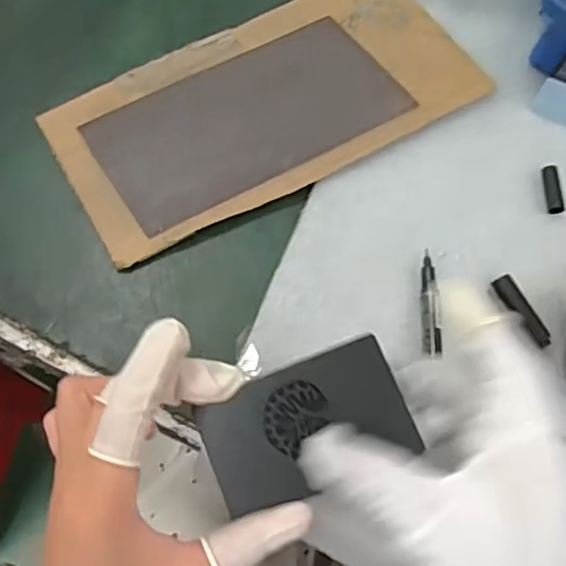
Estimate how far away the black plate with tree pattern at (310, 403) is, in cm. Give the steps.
Endpoints: (210, 465), (401, 391)
Physical span ≈ 8.7 cm
Apparent span = √((401 − 210)² + (465 − 391)²) = 205 px
Focal length ≈ 600 px
Depth = focal length × physical span / apparent span = 600 × 8.7 / 205 = 25.5 cm
